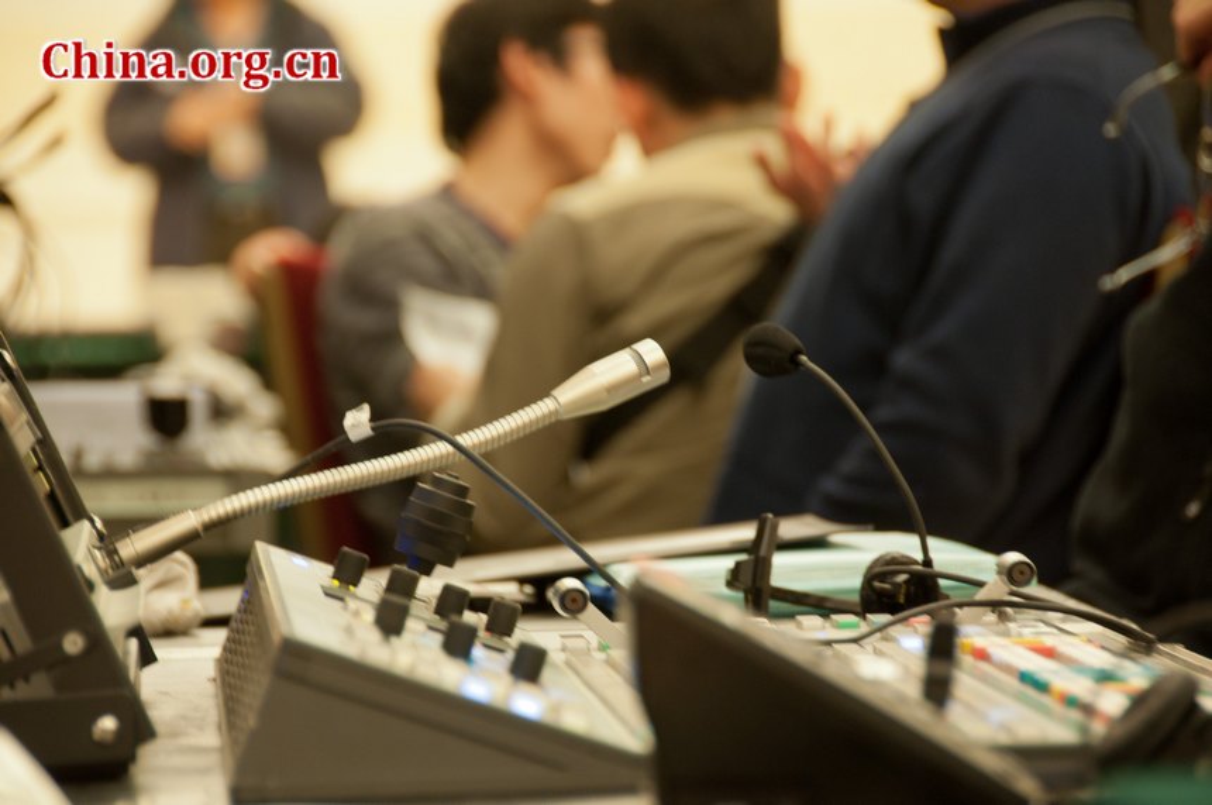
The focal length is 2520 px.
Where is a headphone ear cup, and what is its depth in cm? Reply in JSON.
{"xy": [1157, 725], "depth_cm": 111.8}
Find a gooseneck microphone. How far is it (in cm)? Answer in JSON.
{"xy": [398, 465], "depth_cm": 143.2}
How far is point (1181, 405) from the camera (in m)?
1.725
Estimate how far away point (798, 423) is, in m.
2.139
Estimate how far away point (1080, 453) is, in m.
2.080
